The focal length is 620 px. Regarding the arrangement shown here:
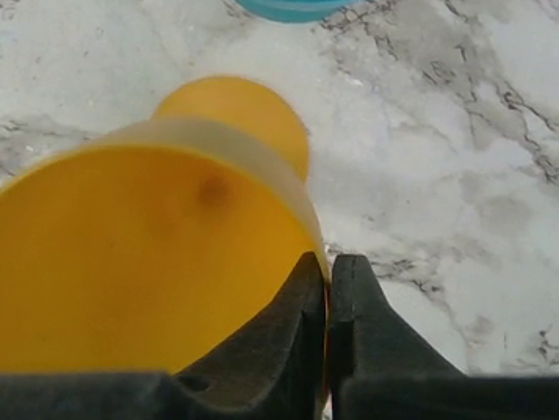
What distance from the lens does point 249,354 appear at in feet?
0.288

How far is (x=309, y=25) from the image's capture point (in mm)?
276

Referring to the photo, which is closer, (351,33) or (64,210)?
(64,210)

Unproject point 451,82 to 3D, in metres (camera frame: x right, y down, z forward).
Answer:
(0.081, -0.060, 0.282)

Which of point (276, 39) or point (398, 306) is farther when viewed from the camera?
point (398, 306)

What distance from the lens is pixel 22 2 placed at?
0.898 feet

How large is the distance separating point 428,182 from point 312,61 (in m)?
0.080

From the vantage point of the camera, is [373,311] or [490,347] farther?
[490,347]

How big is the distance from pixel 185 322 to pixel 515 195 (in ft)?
0.608

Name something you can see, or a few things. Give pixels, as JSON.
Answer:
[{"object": "orange wine glass", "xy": [122, 265]}]

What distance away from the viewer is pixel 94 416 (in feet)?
0.115

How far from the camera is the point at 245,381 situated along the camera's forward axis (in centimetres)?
7.7

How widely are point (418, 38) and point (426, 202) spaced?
79mm

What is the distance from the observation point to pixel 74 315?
168mm

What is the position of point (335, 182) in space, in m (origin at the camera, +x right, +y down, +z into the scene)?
(0.027, -0.013, 0.294)

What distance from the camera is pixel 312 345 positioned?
0.096m

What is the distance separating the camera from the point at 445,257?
0.303 metres

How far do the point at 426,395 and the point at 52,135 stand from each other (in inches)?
11.01
